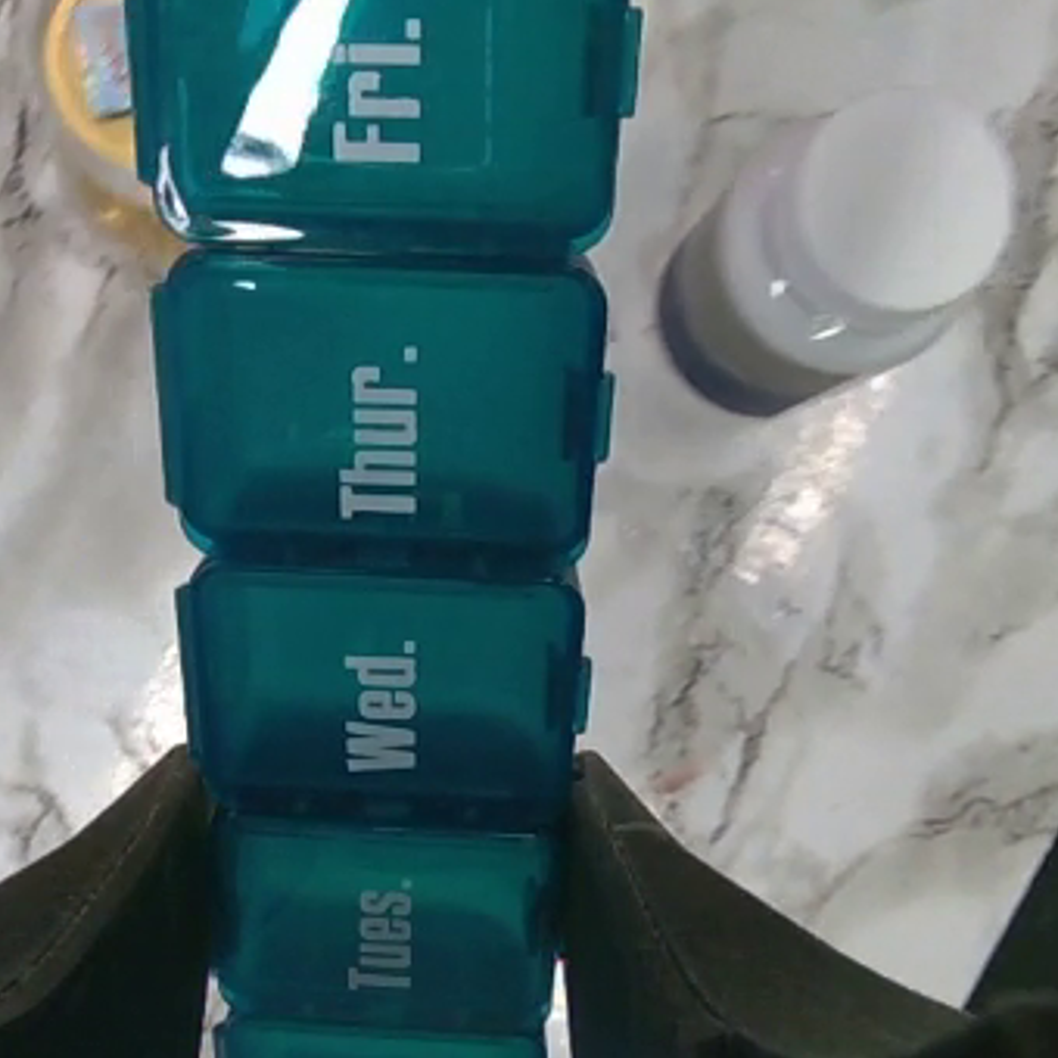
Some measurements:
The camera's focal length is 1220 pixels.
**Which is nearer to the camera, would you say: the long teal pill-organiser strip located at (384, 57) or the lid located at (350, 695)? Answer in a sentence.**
Comparing how far the long teal pill-organiser strip located at (384, 57) and the lid located at (350, 695) are from the camera, the nearer is the long teal pill-organiser strip.

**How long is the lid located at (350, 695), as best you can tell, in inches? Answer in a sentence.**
The estimate for the length of the lid located at (350, 695) is 1.6 in.

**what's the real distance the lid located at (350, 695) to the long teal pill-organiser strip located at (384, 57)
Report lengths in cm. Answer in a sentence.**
The distance separating the lid located at (350, 695) and the long teal pill-organiser strip located at (384, 57) is roughly 5.8 cm.

